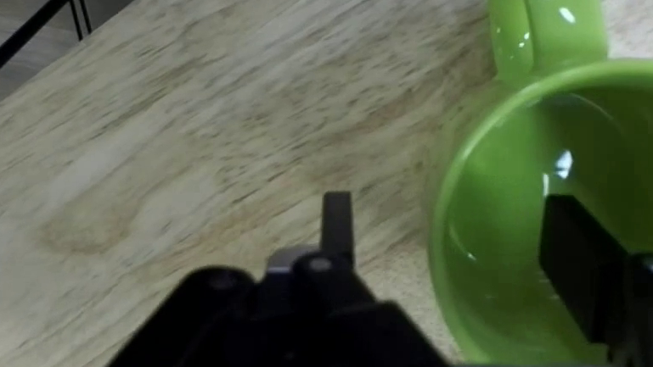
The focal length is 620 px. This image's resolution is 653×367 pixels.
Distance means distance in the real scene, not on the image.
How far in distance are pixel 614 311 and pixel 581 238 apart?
0.020m

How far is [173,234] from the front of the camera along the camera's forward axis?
255 mm

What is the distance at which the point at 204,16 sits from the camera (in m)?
0.238

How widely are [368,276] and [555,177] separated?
81mm

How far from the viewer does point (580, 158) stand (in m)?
0.220

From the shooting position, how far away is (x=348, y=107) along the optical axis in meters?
0.237

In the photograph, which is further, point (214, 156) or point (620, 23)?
point (214, 156)

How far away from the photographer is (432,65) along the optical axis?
23.1cm

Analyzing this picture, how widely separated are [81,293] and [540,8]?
0.212m

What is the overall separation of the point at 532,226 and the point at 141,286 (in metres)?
0.158

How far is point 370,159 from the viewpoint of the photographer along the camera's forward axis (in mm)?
240

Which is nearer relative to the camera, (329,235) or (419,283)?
(329,235)

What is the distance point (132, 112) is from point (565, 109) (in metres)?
0.164

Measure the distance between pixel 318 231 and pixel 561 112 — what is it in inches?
4.00

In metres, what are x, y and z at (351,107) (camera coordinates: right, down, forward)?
(0.010, -0.029, 0.237)

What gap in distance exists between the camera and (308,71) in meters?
0.237

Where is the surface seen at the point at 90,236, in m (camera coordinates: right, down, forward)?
(-0.097, 0.022, 0.259)

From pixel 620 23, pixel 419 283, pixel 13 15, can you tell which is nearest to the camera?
pixel 620 23

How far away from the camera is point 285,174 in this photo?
0.245 meters

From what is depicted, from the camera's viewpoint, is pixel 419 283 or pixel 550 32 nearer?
pixel 550 32

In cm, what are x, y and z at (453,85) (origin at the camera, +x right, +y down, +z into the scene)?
(4.7, -3.7, 23.1)

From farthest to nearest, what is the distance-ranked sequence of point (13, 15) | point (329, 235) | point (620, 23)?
point (13, 15)
point (620, 23)
point (329, 235)

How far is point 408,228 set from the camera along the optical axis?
0.797 ft
